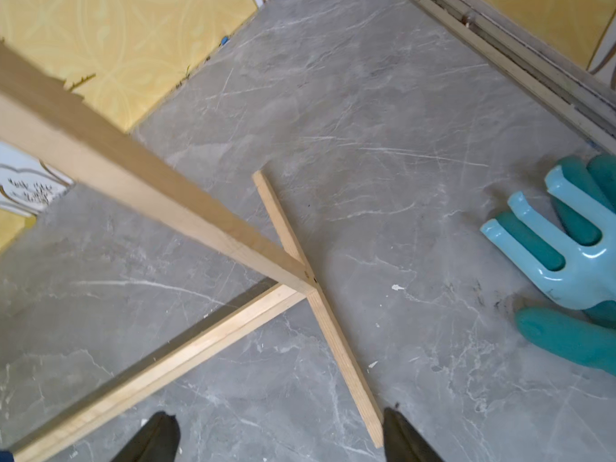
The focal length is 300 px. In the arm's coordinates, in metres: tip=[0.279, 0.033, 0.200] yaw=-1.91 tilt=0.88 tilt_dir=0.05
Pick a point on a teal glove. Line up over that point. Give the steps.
Teal glove: pixel (600, 342)
Going straight down, the gripper lands at: (363, 391)
Error right in the picture ≈ 0.153 m
Error up in the picture ≈ 0.032 m
Picture right, in the arm's axes = (cos(yaw), sin(yaw)) = (cos(-1.91), sin(-1.91)) = (-0.333, -0.943)
Picture up, in the arm's axes = (-sin(yaw), cos(yaw)) = (0.943, -0.333)
Move = error right * picture right + error up * picture up = 0.153 * (-0.333, -0.943) + 0.032 * (0.943, -0.333) = (-0.021, -0.155) m
Target = tip + move = (0.279, 0.033) + (-0.021, -0.155) = (0.258, -0.122) m
Distance to move = sqrt((-0.021)^2 + (-0.155)^2) = 0.156 m
Lined up to begin with (within 0.02 m)? 0.156 >= 0.02, so no
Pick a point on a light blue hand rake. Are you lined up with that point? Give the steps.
Light blue hand rake: pixel (586, 259)
Going straight down, the gripper lands at: (363, 391)
Error right in the picture ≈ 0.165 m
Error up in the picture ≈ 0.088 m
Picture right, in the arm's axes = (cos(yaw), sin(yaw)) = (cos(-1.91), sin(-1.91)) = (-0.333, -0.943)
Picture up, in the arm's axes = (-sin(yaw), cos(yaw)) = (0.943, -0.333)
Move = error right * picture right + error up * picture up = 0.165 * (-0.333, -0.943) + 0.088 * (0.943, -0.333) = (0.028, -0.185) m
Target = tip + move = (0.279, 0.033) + (0.028, -0.185) = (0.307, -0.152) m
Distance to move = sqrt(0.028^2 + (-0.185)^2) = 0.187 m
Lined up (within 0.02 m)? 0.187 >= 0.02, so no
